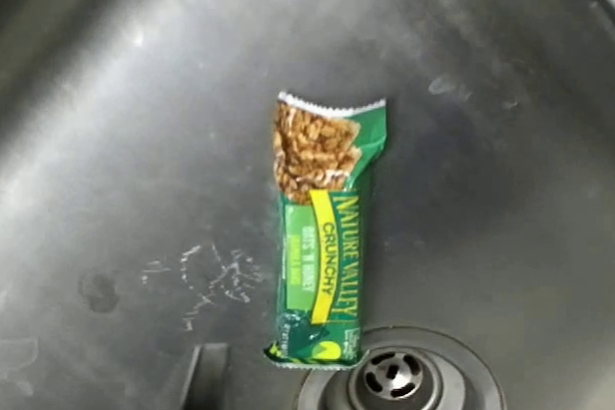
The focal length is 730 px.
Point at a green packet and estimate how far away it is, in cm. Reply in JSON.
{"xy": [326, 141], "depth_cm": 32.5}
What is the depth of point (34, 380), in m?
0.392
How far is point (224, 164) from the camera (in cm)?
34.2
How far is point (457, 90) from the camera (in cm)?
32.4
